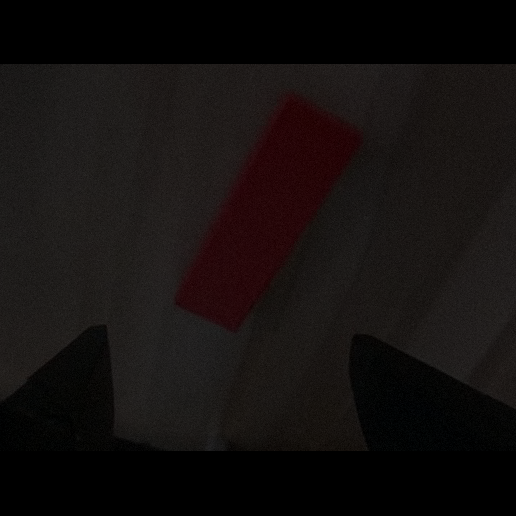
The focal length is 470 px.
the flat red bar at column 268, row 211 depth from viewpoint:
158 millimeters.
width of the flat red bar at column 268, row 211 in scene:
28 millimeters.
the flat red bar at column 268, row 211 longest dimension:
87 millimeters.
